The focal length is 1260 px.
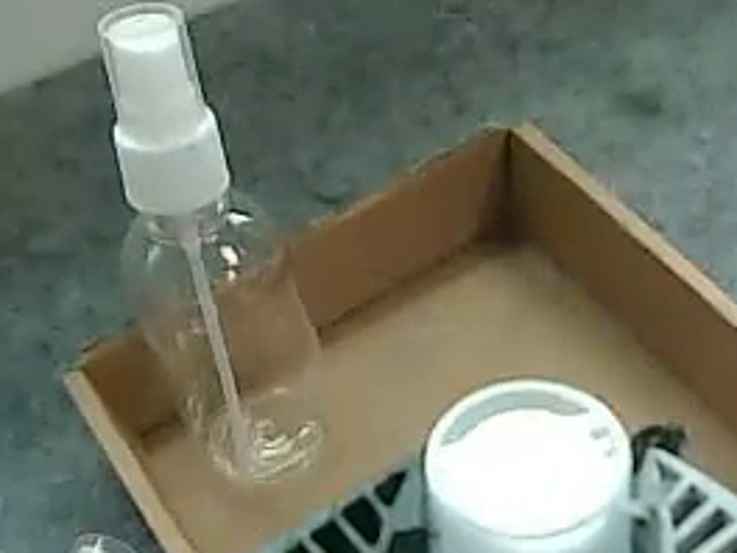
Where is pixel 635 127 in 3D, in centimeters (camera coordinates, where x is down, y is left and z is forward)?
(-4.9, -8.6, 40.3)

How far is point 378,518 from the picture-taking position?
0.426 feet

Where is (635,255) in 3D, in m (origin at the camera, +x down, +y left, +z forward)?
(-0.006, -0.075, 0.348)

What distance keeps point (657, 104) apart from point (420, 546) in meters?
0.304

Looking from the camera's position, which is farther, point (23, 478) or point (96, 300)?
point (96, 300)

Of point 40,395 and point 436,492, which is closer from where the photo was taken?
point 436,492

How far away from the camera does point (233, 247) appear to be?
0.294 m

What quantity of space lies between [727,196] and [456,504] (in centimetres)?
27.4

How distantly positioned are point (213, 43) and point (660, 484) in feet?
1.178

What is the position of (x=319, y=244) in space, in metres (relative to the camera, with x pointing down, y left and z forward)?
(-0.009, 0.014, 0.360)

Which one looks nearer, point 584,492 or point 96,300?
point 584,492

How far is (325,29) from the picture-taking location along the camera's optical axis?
0.455m

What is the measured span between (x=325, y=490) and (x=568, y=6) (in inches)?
7.96

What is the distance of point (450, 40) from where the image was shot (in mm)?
441

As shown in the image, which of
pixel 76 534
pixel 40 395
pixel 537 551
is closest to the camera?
pixel 537 551

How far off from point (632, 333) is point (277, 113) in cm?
14.8

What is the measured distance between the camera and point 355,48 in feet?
1.465

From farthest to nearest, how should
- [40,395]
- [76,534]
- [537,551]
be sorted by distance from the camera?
[40,395] > [76,534] > [537,551]

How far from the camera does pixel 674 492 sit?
12.4 cm

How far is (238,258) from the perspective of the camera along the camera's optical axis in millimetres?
296

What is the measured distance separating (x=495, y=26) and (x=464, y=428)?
1.051ft

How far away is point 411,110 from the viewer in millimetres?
423

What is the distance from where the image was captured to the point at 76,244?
16.06 inches
